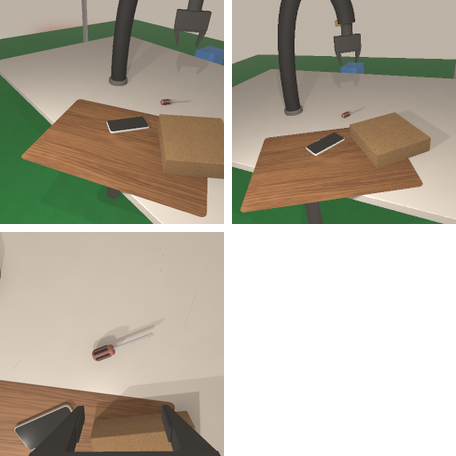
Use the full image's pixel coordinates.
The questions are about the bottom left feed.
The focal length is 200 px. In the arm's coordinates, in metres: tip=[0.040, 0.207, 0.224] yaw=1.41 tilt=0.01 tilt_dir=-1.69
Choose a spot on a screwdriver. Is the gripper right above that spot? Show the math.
Screwdriver: at (111, 349)
Going straight down, the gripper lands at: (122, 336)
Error right in the image ≈ -0.021 m
Error up in the image ≈ -0.020 m
Image right, in the arm's axes = (cos(yaw), sin(yaw)) = (cos(1.41), sin(1.41)) = (0.160, 0.987)
Image up, in the arm's axes = (-sin(yaw), cos(yaw)) = (-0.987, 0.160)
Move = error right × image right + error up × image up = -0.021 × (0.160, 0.987) + (-0.020) × (-0.987, 0.160) = (0.016, -0.024) m
Goal = tip + move = (0.040, 0.207) + (0.016, -0.024) = (0.056, 0.183) m
Length of the move = √(0.016² + (-0.024)²) = 0.029 m
Lined up (within 0.02 m)? 0.029 ≥ 0.02, so no
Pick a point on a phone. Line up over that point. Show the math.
Phone: at (42, 426)
Going straight down, the gripper lands at: (122, 336)
Error right in the image ≈ -0.180 m
Error up in the image ≈ -0.200 m
Image right, in the arm's axes = (cos(yaw), sin(yaw)) = (cos(1.41), sin(1.41)) = (0.160, 0.987)
Image up, in the arm's axes = (-sin(yaw), cos(yaw)) = (-0.987, 0.160)
Move = error right × image right + error up × image up = -0.180 × (0.160, 0.987) + (-0.200) × (-0.987, 0.160) = (0.169, -0.210) m
Goal = tip + move = (0.040, 0.207) + (0.169, -0.210) = (0.209, -0.003) m
Length of the move = √(0.169² + (-0.210)²) = 0.270 m
Lined up already (within 0.02 m)? 0.270 ≥ 0.02, so no
